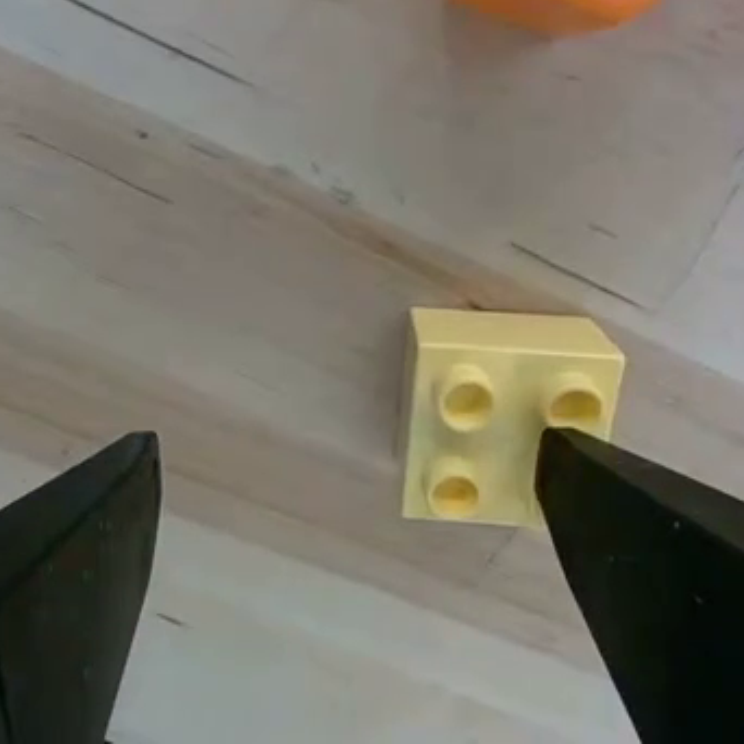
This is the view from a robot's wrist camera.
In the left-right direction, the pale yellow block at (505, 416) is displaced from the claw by 2 centimetres to the right.
